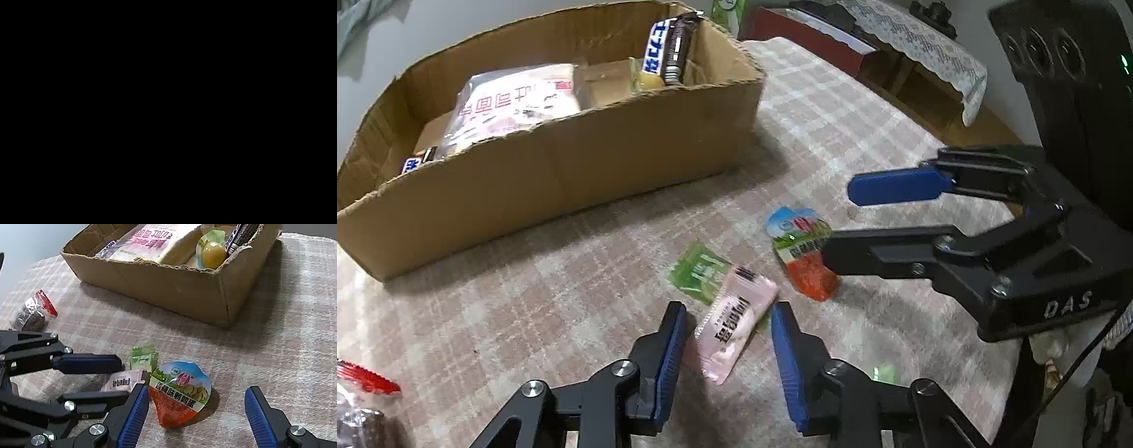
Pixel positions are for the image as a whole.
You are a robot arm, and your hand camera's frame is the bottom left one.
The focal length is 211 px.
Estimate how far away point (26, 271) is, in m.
0.430
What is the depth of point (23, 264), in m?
0.438
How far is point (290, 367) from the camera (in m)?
0.143
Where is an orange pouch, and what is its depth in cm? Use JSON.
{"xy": [180, 393], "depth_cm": 13.4}
